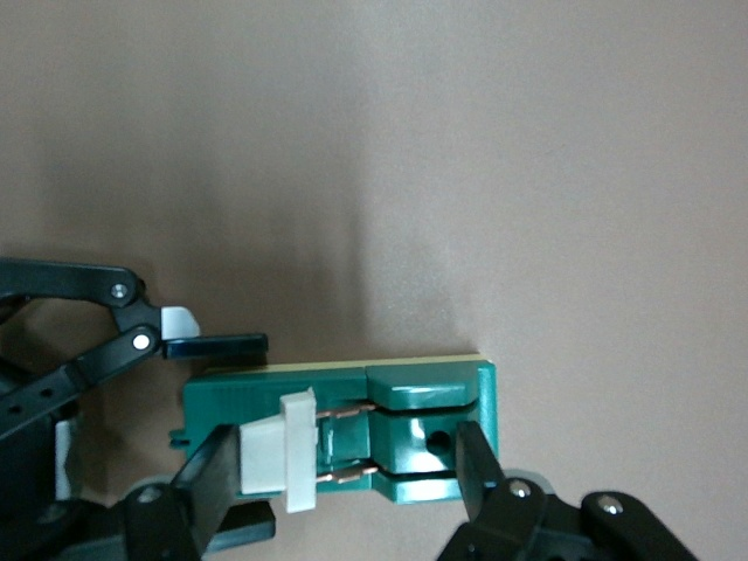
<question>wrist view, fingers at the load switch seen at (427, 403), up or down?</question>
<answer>up</answer>
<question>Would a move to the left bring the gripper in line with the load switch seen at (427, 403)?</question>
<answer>no</answer>
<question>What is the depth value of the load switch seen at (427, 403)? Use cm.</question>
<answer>15.6 centimetres</answer>
